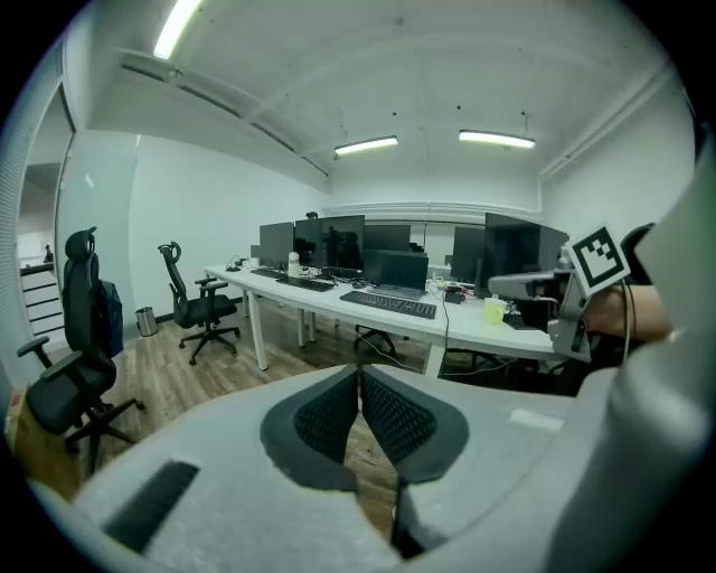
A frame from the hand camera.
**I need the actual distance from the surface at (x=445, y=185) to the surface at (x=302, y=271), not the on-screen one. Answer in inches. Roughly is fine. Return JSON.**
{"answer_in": 137}

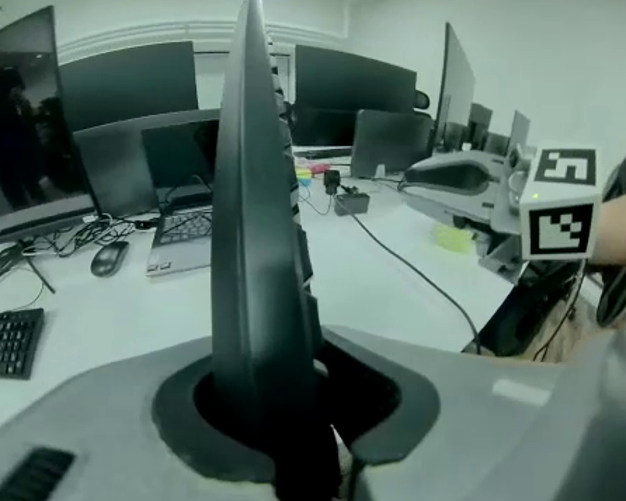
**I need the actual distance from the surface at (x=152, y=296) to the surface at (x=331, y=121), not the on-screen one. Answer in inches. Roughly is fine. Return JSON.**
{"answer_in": 32}

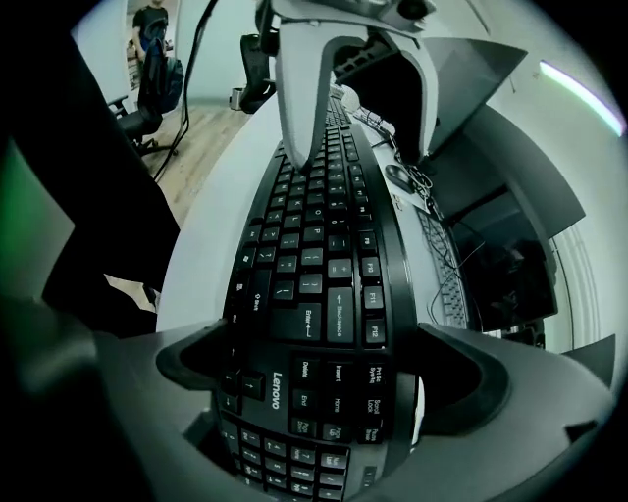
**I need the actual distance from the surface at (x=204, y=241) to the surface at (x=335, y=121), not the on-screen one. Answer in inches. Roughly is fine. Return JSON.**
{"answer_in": 18}

